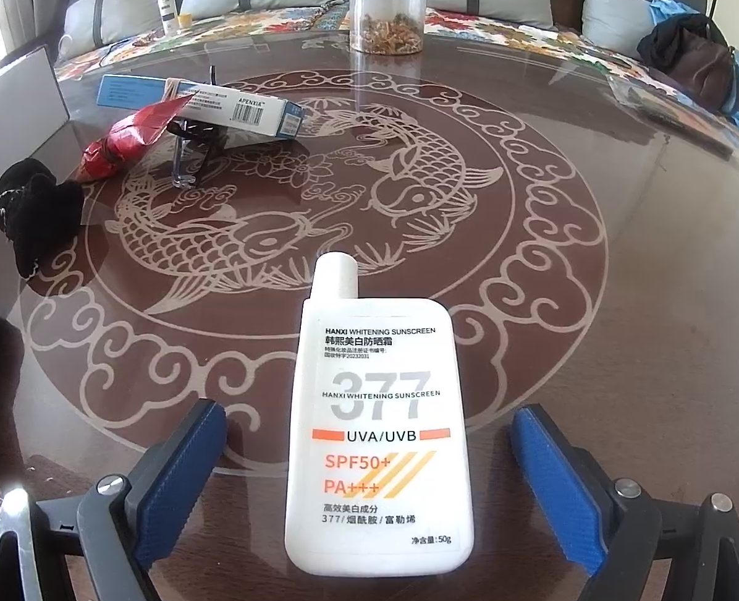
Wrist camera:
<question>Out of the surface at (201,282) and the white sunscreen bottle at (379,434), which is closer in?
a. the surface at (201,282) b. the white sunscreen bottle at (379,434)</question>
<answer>b</answer>
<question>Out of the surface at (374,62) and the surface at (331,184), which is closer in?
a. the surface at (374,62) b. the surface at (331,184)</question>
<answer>b</answer>
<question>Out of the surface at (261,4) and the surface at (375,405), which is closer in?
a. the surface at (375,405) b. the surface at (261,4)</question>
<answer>a</answer>
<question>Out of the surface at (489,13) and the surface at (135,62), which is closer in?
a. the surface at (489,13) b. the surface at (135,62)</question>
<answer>b</answer>
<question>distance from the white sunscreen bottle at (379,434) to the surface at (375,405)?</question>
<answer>0.9 cm</answer>
